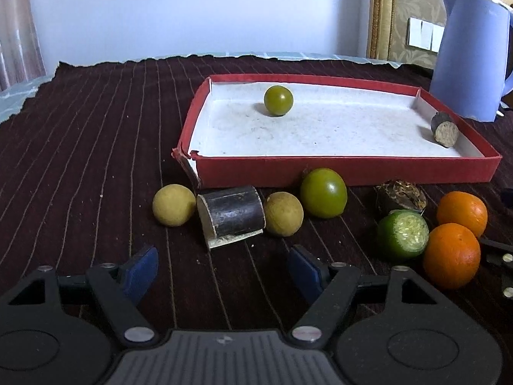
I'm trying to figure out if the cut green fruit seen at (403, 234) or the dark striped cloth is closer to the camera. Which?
cut green fruit

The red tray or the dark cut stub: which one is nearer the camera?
red tray

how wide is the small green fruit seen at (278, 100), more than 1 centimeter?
yes

